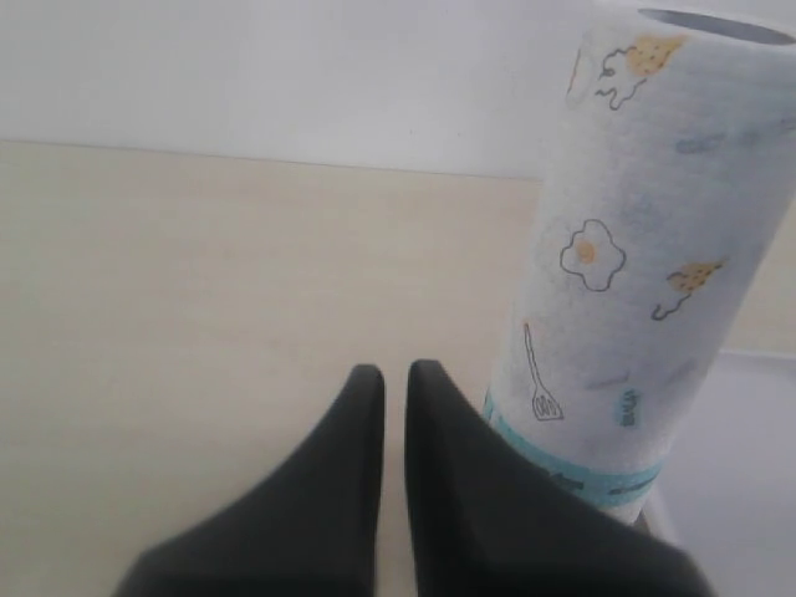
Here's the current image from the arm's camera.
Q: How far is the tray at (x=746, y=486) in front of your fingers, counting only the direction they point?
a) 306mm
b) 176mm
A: b) 176mm
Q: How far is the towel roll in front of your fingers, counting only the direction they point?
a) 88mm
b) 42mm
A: a) 88mm
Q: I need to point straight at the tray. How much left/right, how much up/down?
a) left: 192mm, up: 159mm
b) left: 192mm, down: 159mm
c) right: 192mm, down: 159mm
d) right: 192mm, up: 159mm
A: c) right: 192mm, down: 159mm
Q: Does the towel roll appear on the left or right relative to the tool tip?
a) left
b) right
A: b) right
